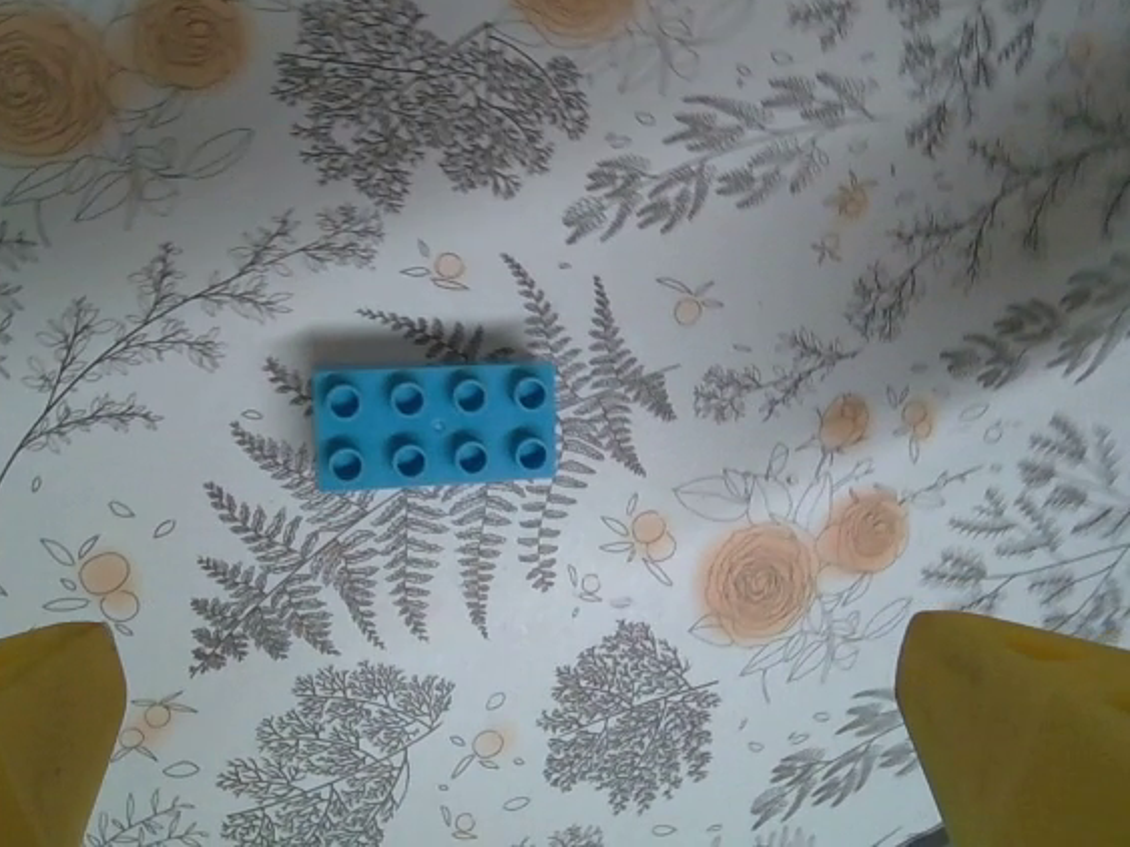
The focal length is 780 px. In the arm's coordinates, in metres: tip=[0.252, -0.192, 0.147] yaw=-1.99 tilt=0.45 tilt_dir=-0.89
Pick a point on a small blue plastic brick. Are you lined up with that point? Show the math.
Small blue plastic brick: pixel (428, 424)
Where the gripper would land: (415, 478)
Gap right in the picture ≈ 0.004 m
Gap up in the picture ≈ 0.014 m
Picture right, in the arm's axes = (cos(yaw), sin(yaw)) = (cos(-1.99), sin(-1.99)) = (-0.407, -0.913)
Picture up, in the arm's axes = (-sin(yaw), cos(yaw)) = (0.913, -0.407)
Move = gap right × picture right + gap up × picture up = 0.004 × (-0.407, -0.913) + 0.014 × (0.913, -0.407) = (0.011, -0.009) m
New position = tip + move = (0.252, -0.192) + (0.011, -0.009) = (0.263, -0.201) m
Length of the move = √(0.011² + (-0.009)²) = 0.014 m
Lined up (within 0.02 m)? 0.014 < 0.02, so yes
